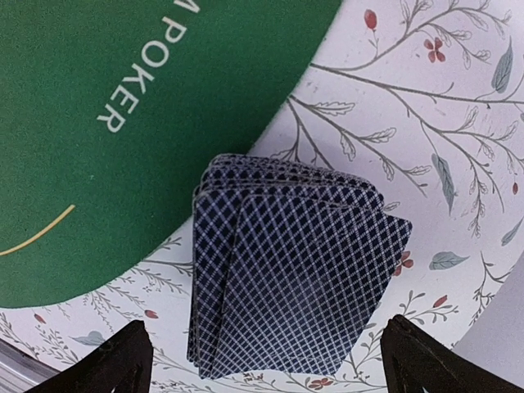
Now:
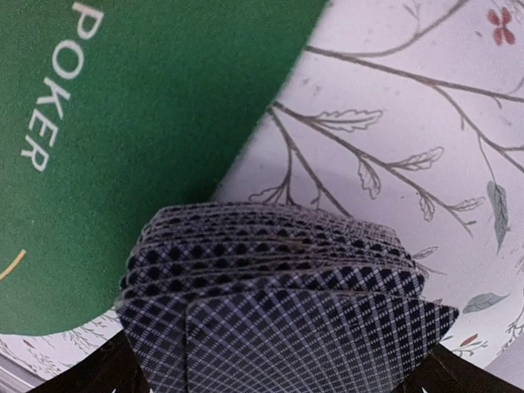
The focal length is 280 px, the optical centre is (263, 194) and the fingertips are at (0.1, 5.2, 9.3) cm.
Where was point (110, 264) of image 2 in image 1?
[160, 209]
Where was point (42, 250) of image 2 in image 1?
[93, 203]
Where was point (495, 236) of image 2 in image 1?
[445, 198]
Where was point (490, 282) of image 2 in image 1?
[448, 241]
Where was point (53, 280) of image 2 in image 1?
[96, 232]
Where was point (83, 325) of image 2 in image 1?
[110, 282]
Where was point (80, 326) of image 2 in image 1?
[107, 283]
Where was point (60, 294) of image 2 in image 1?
[100, 247]
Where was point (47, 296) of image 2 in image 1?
[84, 252]
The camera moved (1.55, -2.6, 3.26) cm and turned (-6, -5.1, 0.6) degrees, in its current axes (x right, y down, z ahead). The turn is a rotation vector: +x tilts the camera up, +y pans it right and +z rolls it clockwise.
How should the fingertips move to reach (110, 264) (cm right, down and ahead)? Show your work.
Match in image 1: (160, 209)
Lens distortion: too large to triangulate
Depth by eye ≈ 7.5 cm
Right of the camera ≈ -4.7 cm
Down from the camera ≈ 2.1 cm
From the fingertips = (right, down, depth) - fingertips = (-4.7, 2.1, 7.5) - (0.1, 5.2, 9.3) = (-4.8, -3.1, -1.8) cm
Is that point where the fingertips would close? no
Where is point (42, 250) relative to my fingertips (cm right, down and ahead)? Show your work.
Match in image 1: (93, 203)
Lens distortion: too large to triangulate
Depth by eye ≈ 7.4 cm
Right of the camera ≈ -7.7 cm
Down from the camera ≈ 1.9 cm
From the fingertips = (right, down, depth) - fingertips = (-7.7, 1.9, 7.4) - (0.1, 5.2, 9.3) = (-7.8, -3.3, -1.9) cm
Is that point where the fingertips would close? no
